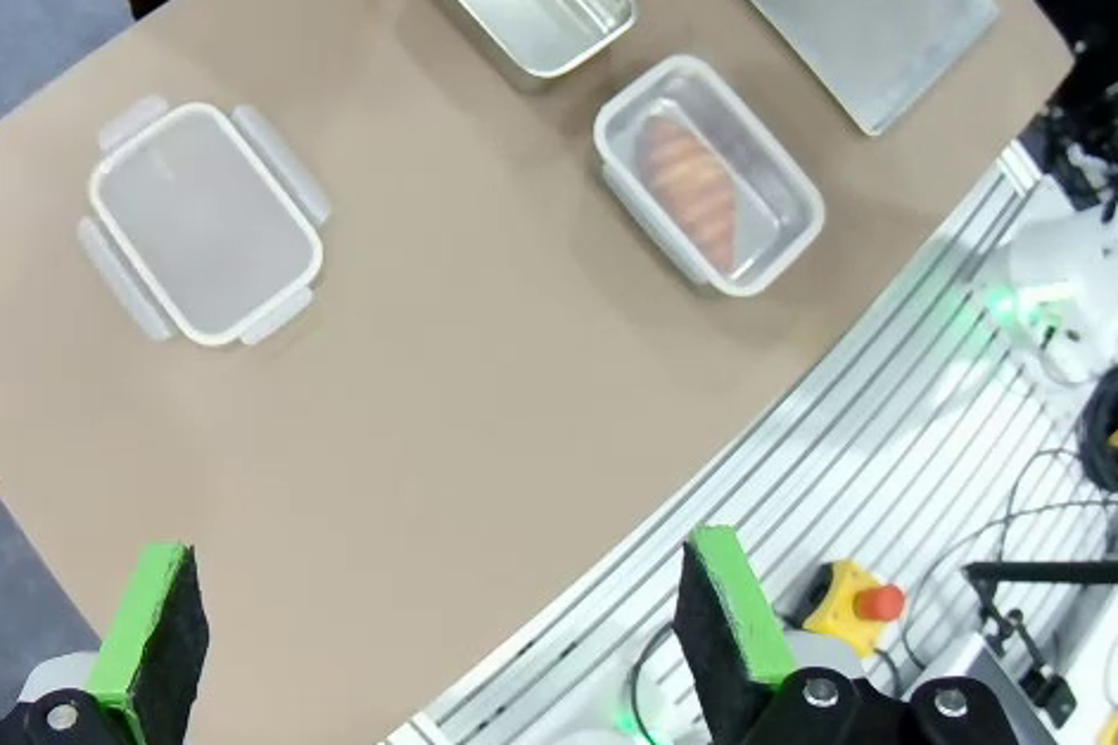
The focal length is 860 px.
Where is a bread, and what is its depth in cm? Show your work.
Position in the image: (687, 176)
Endpoints: (643, 128), (734, 234)
Size in the image = √((734 − 643)² + (234 − 128)²) = 140 px
Actual size ≈ 12.1 cm
Depth = focal length × actual size ÷ size in the image = 860 × 12.1 ÷ 140 = 74.3 cm
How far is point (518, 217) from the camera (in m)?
0.70
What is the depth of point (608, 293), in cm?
69.4
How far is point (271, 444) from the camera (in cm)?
64.1
